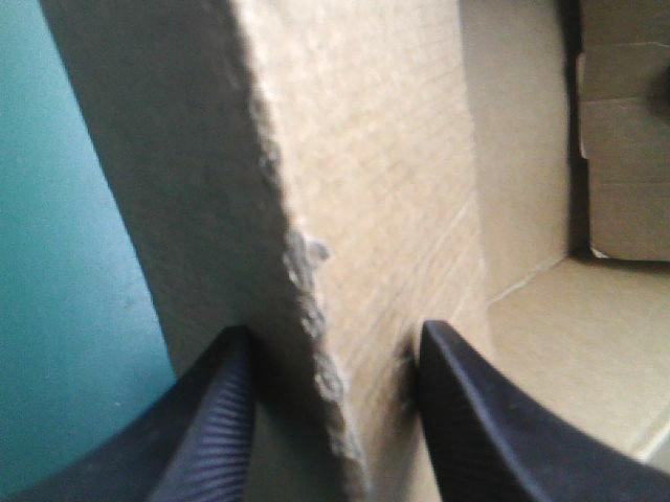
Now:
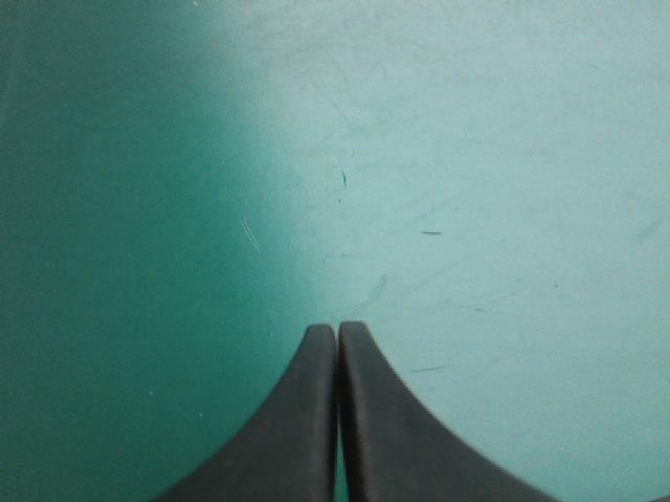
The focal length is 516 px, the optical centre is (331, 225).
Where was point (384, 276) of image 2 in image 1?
out of view
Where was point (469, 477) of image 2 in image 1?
on the gripper
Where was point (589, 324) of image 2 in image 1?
out of view
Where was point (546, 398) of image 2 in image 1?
out of view
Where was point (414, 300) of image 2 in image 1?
out of view
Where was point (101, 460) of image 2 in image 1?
out of view
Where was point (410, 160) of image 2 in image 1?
out of view
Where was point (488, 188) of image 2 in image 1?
out of view
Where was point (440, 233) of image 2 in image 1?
out of view
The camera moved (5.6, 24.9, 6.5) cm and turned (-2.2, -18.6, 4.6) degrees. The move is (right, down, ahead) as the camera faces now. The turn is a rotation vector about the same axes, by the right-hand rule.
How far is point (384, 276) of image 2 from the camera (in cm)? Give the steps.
In image 1: out of view, so can't triangulate
Depth ≈ 23.6 cm
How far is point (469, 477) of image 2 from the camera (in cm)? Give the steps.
In image 1: it moves with the camera, so can't triangulate
Depth ≈ 6.2 cm
